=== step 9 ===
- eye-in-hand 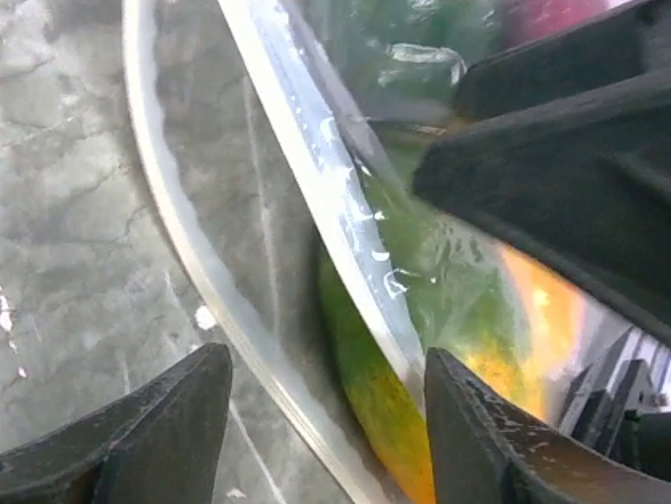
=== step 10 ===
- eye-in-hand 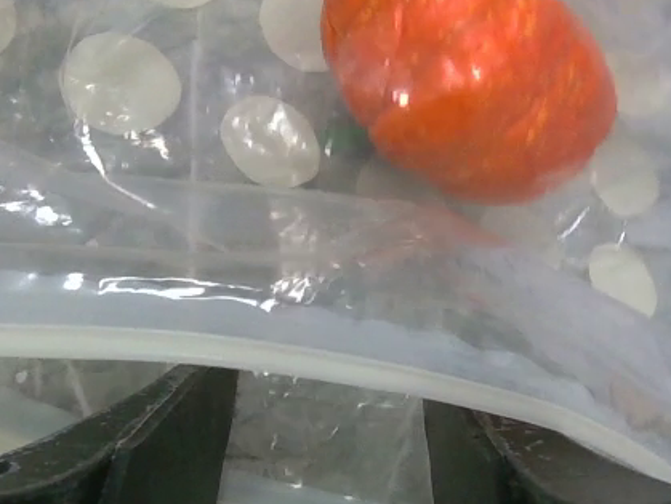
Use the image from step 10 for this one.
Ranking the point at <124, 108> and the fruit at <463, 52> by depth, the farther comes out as the point at <124, 108>.
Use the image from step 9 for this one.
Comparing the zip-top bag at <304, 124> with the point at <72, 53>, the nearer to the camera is the zip-top bag at <304, 124>.
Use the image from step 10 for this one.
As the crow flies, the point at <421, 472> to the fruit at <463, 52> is 10.7cm.
